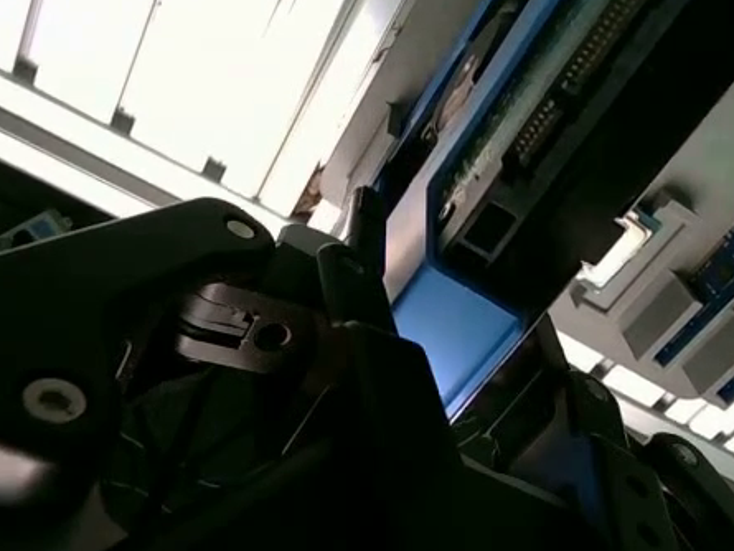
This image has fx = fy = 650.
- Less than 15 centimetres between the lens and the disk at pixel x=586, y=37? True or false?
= true
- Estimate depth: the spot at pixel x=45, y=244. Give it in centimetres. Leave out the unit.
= 8.6
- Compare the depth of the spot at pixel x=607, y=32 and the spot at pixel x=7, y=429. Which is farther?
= spot at pixel x=607, y=32
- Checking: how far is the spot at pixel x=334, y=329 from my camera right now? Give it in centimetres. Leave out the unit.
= 10.0
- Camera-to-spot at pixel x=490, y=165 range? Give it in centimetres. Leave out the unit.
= 11.9
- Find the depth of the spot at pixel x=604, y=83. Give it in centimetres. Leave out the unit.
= 10.2
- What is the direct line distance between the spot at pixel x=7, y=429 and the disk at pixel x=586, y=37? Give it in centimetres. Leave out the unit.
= 10.1
